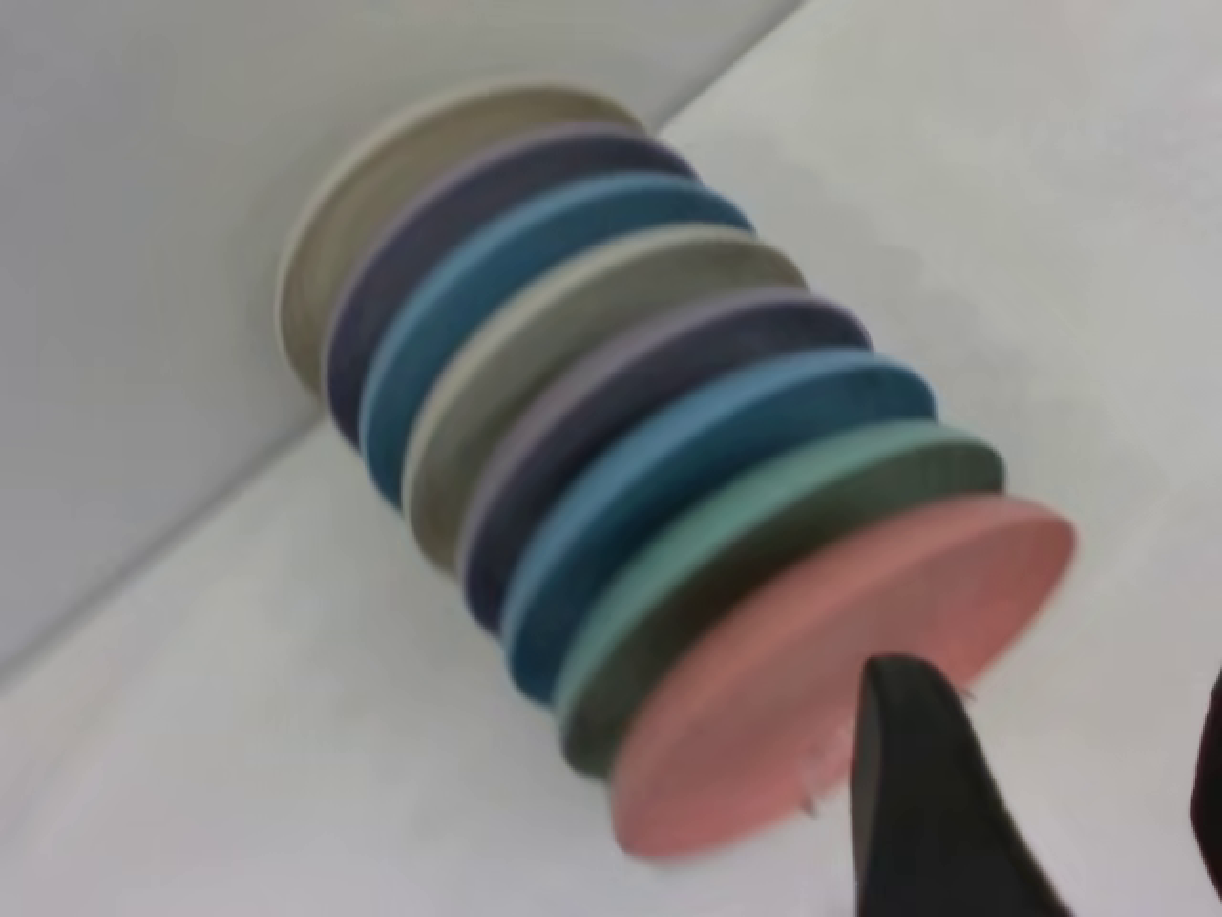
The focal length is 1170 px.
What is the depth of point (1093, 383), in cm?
54.9
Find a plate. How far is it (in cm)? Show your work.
Position in the image: (774, 405)
Edge pixels: (503, 630), (873, 356)
Span in the image = sqrt((873 - 503)^2 + (630 - 356)^2) = 460 px
Real span: about 16.0 cm
Depth = focal length * real span / span in the image = 1170 * 16.0 / 460 = 40.7 cm
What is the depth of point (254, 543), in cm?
63.2
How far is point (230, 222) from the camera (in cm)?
53.7
